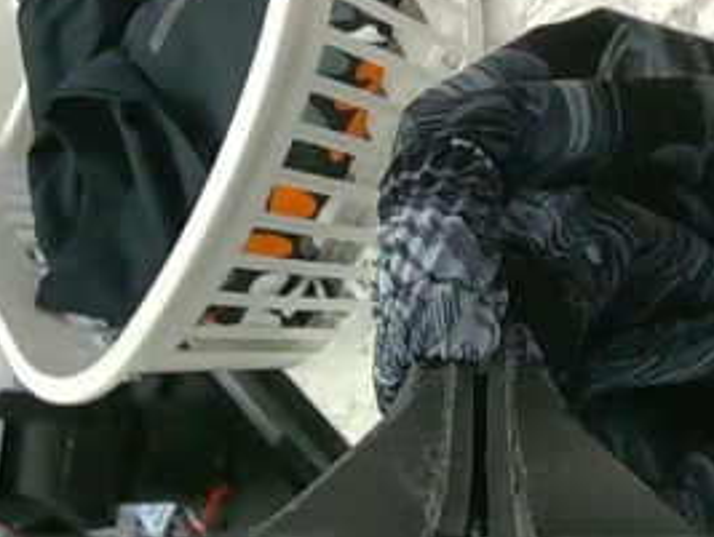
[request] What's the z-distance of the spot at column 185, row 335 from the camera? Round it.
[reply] around 50 centimetres
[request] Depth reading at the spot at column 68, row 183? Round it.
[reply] around 63 centimetres
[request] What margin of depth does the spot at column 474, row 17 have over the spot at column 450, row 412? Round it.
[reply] around 45 centimetres
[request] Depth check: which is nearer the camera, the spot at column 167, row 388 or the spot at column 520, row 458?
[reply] the spot at column 520, row 458
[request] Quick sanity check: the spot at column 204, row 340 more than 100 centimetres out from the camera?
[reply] nope
